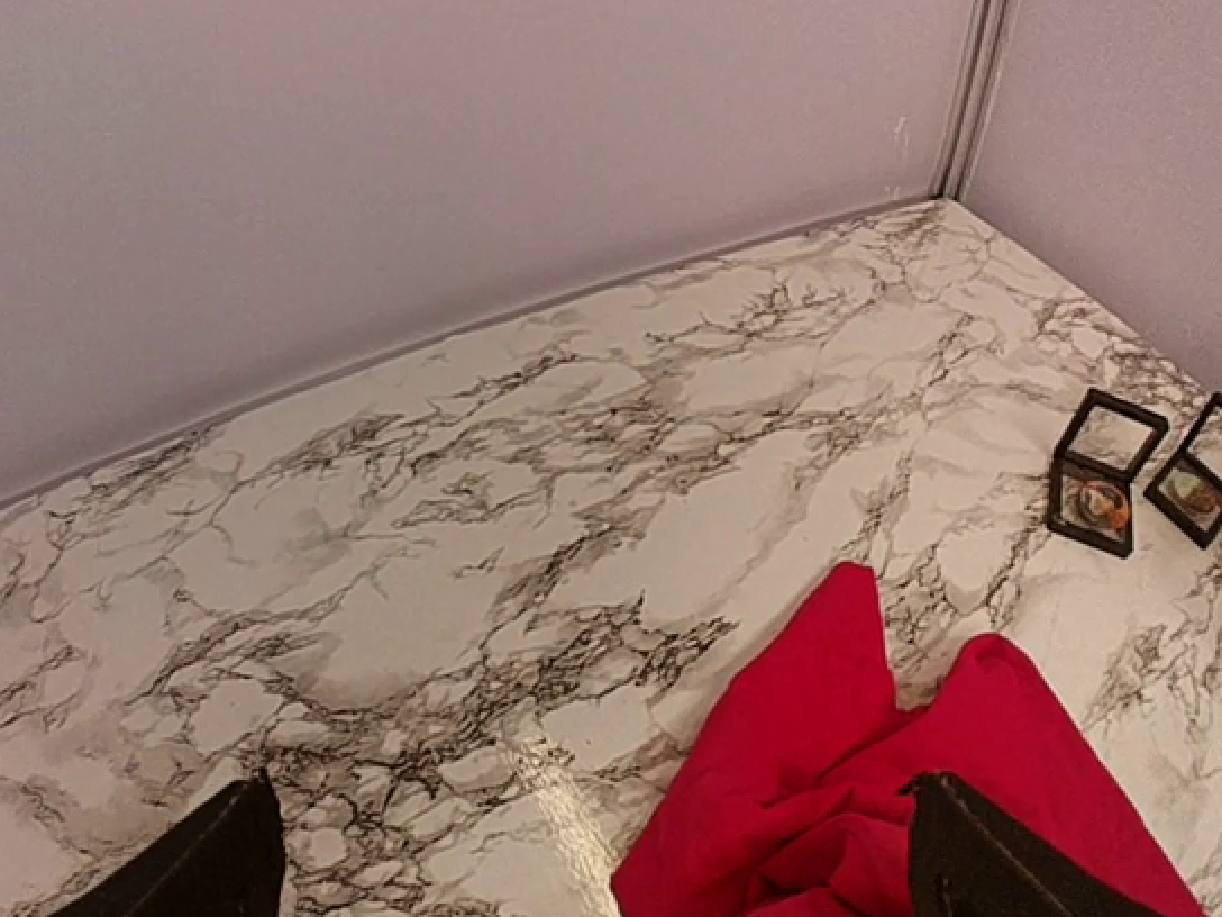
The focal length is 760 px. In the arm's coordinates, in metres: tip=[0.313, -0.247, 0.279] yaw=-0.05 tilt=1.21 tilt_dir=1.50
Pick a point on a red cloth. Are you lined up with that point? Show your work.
Red cloth: at (773, 852)
Spot straight below the gripper: below the picture
Gap right in the picture: about 0.085 m
Gap up in the picture: about 0.046 m
Picture right, in the arm's axes = (cos(yaw), sin(yaw)) = (cos(-0.05), sin(-0.05)) = (0.999, -0.050)
Picture up, in the arm's axes = (-sin(yaw), cos(yaw)) = (0.050, 0.999)
Move = gap right * picture right + gap up * picture up = 0.085 * (0.999, -0.050) + 0.046 * (0.050, 0.999) = (0.087, 0.042) m
Target = tip + move = (0.313, -0.247) + (0.087, 0.042) = (0.400, -0.205) m
Length of the move = sqrt(0.087^2 + 0.042^2) = 0.097 m
Lined up (within 0.02 m)? 0.097 >= 0.02, so no
